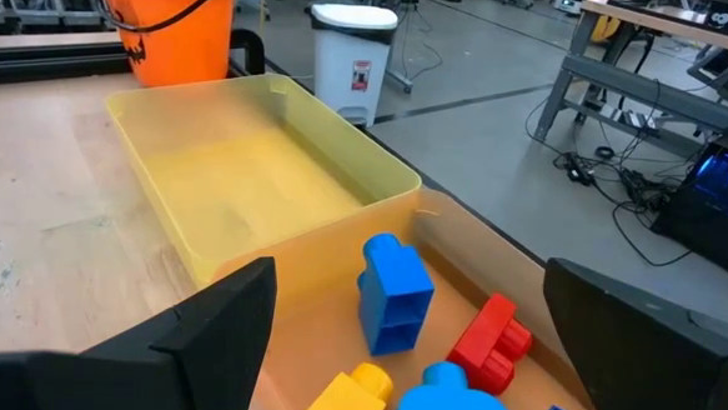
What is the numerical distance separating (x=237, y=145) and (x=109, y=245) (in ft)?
0.583

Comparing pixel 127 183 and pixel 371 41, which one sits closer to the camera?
pixel 127 183

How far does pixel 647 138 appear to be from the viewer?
230.5cm

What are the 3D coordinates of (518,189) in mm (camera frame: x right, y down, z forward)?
(805, -81, 2070)

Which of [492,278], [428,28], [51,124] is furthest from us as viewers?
[428,28]

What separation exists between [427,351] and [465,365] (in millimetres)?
38

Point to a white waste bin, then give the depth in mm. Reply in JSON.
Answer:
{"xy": [355, 59], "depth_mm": 2076}

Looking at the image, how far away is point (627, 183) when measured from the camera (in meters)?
2.184

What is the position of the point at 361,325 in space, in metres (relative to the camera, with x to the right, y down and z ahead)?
(-0.002, 0.087, 0.291)

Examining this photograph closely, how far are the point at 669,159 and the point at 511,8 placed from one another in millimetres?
3647

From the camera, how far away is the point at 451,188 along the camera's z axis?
6.606ft

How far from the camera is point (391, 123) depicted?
251.7 cm

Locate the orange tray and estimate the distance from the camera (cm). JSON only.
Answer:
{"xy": [473, 260], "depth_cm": 30.9}

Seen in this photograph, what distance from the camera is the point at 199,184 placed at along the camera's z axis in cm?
39.6

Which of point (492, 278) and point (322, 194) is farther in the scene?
point (322, 194)

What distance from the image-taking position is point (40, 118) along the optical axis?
0.453 meters

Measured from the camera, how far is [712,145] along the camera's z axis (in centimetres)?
170.5

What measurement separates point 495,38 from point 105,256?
191.88 inches

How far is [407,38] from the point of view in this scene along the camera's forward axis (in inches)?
158.74

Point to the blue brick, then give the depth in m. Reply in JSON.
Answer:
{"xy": [395, 293], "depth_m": 0.239}
